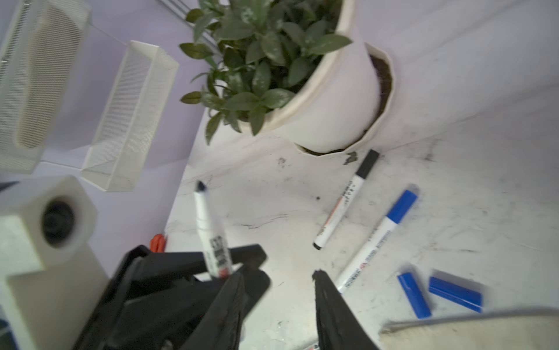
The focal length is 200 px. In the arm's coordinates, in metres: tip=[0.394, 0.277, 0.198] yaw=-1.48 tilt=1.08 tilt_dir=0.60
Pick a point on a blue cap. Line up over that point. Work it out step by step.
Blue cap: at (455, 293)
Where the gripper would land: (381, 270)
Offset right in the image ≈ 0.058 m
Offset up in the image ≈ -0.015 m
Image right, in the arm's axes = (cos(yaw), sin(yaw)) = (cos(-1.48), sin(-1.48)) = (0.091, -0.996)
Image up, in the arm's axes = (-sin(yaw), cos(yaw)) = (0.996, 0.091)
Move = offset right × image right + offset up × image up = 0.058 × (0.091, -0.996) + (-0.015) × (0.996, 0.091) = (-0.010, -0.059) m
New position = tip + move = (0.394, 0.277) + (-0.010, -0.059) = (0.384, 0.218) m
Length of the move = √((-0.010)² + (-0.059)²) = 0.060 m
Lined up already (within 0.02 m)? 0.060 ≥ 0.02, so no
